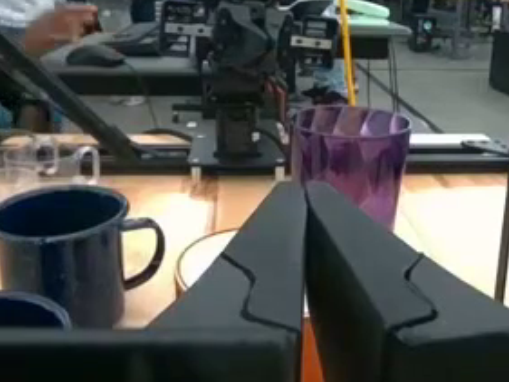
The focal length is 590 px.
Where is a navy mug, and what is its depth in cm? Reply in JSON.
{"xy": [58, 241], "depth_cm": 39.2}
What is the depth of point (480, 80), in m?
4.903
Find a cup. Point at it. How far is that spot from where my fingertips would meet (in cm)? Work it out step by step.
Where the fingertips would meet: pixel (313, 204), depth ≈ 10.9 cm
Cup: pixel (352, 138), depth ≈ 38.4 cm
Ahead = object depth - fingertip depth = 38.4 - 10.9 = 27.5 cm
Right of the fingertips ≈ 5.2 cm
Down from the fingertips ≈ 0.4 cm
Total distance = sqrt(ahead^2 + right^2 + down^2) = sqrt(27.5^2 + 5.2^2 + 0.4^2) = 28.0 cm
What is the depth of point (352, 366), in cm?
7.3
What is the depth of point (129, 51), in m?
1.295
